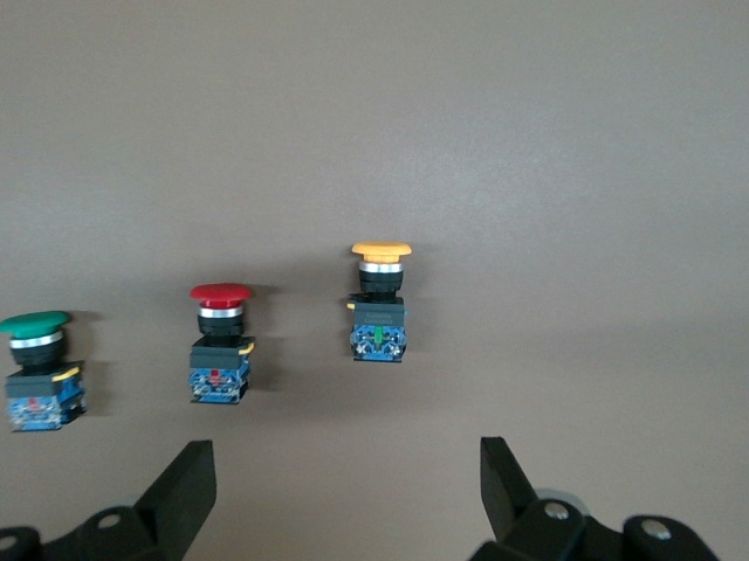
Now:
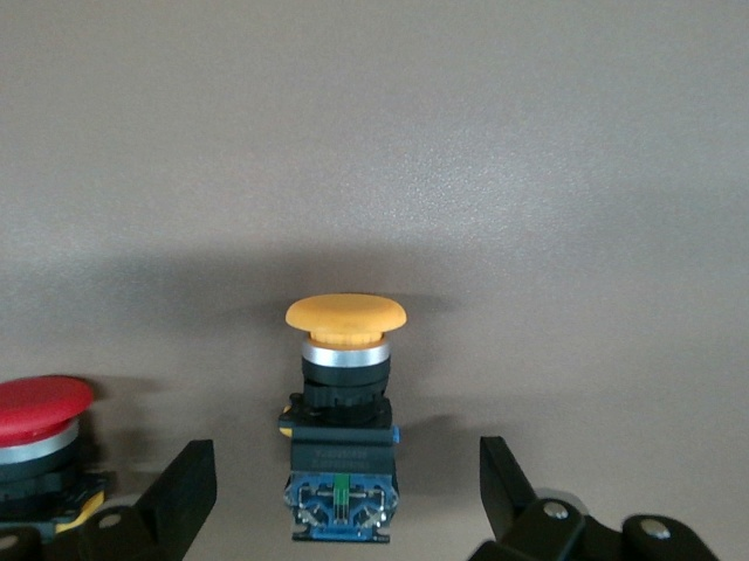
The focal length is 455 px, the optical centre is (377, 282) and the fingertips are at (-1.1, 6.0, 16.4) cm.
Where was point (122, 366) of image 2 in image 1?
[261, 280]
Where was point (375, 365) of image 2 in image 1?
[396, 272]
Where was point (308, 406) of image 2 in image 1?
[363, 291]
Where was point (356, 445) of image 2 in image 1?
[386, 312]
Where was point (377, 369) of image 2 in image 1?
[397, 275]
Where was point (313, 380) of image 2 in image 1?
[365, 279]
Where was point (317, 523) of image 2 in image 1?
[366, 352]
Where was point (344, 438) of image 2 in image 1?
[380, 309]
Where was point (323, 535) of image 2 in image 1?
[369, 357]
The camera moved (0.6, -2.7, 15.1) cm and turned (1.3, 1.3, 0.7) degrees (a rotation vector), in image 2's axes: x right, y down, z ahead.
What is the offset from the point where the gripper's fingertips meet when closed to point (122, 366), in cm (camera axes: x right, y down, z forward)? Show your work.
In image 1: (261, 280)
Lens distortion: small
Without the rotation = (261, 280) rotated by (-1.3, -1.3, -0.7) degrees = (250, 292)
Disparity in x = 250 − 122 = 128 px
Pixels from centre = 250 − 377 = -127 px
Depth = (focal length × move right − pixels from centre × move ahead) / disparity = (455 × 0.6 − (-127) × 15.1) / 128 = (273 − (-1917.7)) / 128 = 2190.7 / 128 = 17.1 cm
Right of the camera = (x − centre x) × depth / focal length = (122 − 377) × 17.1 / 455 = -9.6 cm
Down from the camera = (y − centre y) × depth / focal length = (366 − 282) × 17.1 / 455 = 3.2 cm
Offset = (right, down, depth) − fingertips = (-9.6, 3.2, 17.1) − (-1.1, 6.0, 16.4) = (-8.5, -2.8, 0.7) cm
Would closing now pinch that exact spot? no
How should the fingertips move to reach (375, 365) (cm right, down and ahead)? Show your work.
In image 1: (396, 272)
Lens distortion: small
Without the rotation = (396, 272) rotated by (-1.3, -1.3, -0.7) degrees = (386, 282)
Disparity in y = 282 − 365 = -83 px
Pixels from centre = 282 − 282 = 0 px
Depth = (focal length × move down − pixels from centre × move ahead) / disparity = (455 × (-2.7) − 0 × 15.1) / (-83) = (-1228.5 − 0) / (-83) = -1228.5 / (-83) = 14.8 cm
Right of the camera = (x − centre x) × depth / focal length = (375 − 377) × 14.8 / 455 = -0.1 cm
Down from the camera = (y − centre y) × depth / focal length = (365 − 282) × 14.8 / 455 = 2.7 cm
Offset = (right, down, depth) − fingertips = (-0.1, 2.7, 14.8) − (-1.1, 6.0, 16.4) = (1.0, -3.3, -1.6) cm
Would closing now pinch that exact spot? no
